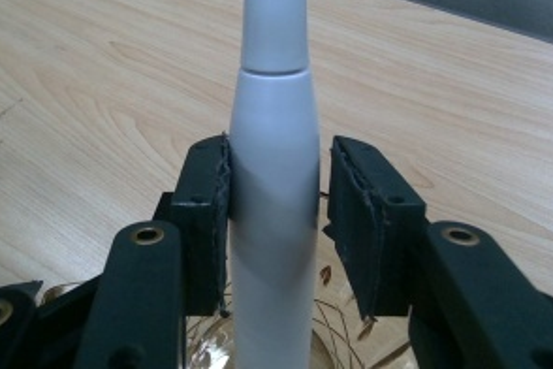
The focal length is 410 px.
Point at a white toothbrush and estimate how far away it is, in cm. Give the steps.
Location: (275, 151)
Edge pixels: (230, 143), (318, 143)
Apparent size = 318 − 230 = 88 px
True size ≈ 2.0 cm
Depth = focal length × true size ÷ apparent size = 410 × 2.0 ÷ 88 = 9.3 cm
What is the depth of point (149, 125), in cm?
27.2
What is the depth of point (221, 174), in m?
0.087
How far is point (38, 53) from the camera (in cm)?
31.6
